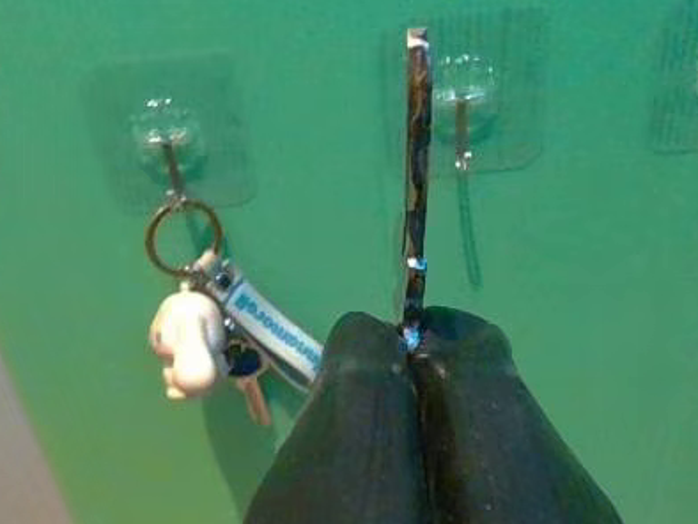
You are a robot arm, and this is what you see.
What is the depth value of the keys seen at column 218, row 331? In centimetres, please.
24.9
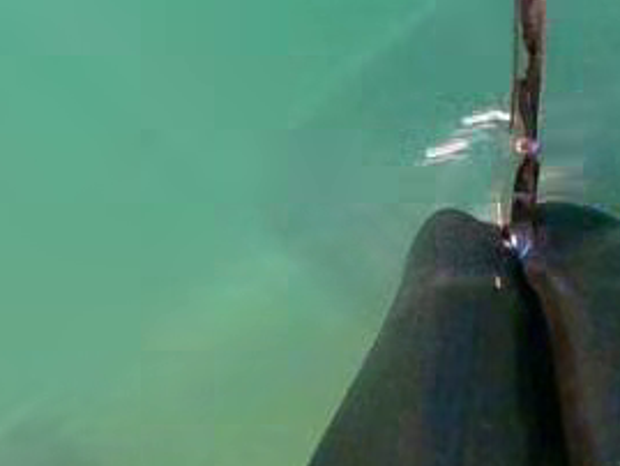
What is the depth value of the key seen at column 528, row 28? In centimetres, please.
9.8
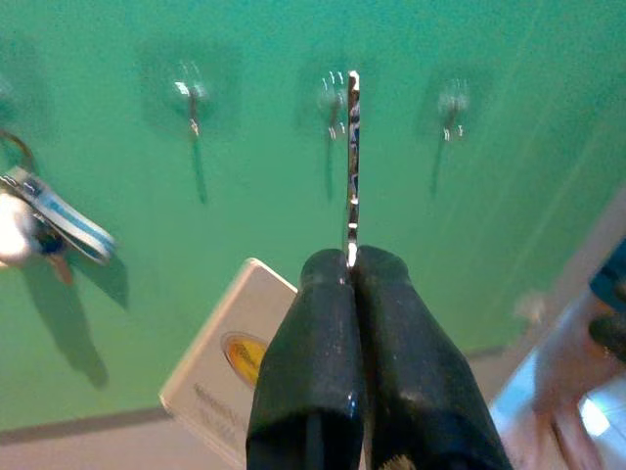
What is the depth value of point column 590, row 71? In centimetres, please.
29.5
